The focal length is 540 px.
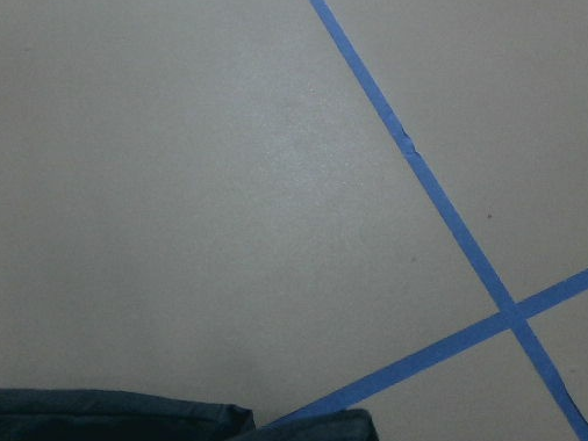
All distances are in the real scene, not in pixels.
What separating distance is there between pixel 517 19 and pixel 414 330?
243mm

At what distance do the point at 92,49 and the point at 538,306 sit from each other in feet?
1.15

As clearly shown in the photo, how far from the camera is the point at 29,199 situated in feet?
1.14

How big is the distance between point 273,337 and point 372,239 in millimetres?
81

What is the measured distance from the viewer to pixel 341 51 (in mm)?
380

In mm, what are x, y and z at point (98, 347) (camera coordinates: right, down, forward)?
(-109, 71, 305)

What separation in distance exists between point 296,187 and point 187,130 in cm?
8.7

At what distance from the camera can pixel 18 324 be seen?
31.4 centimetres

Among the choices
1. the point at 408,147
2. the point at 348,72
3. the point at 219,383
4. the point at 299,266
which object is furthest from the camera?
the point at 348,72

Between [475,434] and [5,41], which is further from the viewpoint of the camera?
[5,41]

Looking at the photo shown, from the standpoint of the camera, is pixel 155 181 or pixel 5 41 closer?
pixel 155 181

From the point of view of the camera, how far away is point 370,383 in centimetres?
28.5

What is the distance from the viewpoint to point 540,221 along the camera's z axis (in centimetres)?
31.5

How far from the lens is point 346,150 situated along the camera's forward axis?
345 mm

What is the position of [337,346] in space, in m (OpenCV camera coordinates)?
(0.024, 0.069, 0.294)

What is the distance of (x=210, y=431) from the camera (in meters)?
0.28

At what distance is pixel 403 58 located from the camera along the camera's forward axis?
1.224 feet

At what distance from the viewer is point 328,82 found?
369 millimetres

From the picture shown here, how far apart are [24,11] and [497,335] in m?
0.41

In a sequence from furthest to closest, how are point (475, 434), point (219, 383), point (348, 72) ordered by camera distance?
point (348, 72) → point (219, 383) → point (475, 434)

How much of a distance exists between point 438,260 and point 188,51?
0.23m

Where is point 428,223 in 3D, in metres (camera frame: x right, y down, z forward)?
(0.080, 0.002, 0.320)
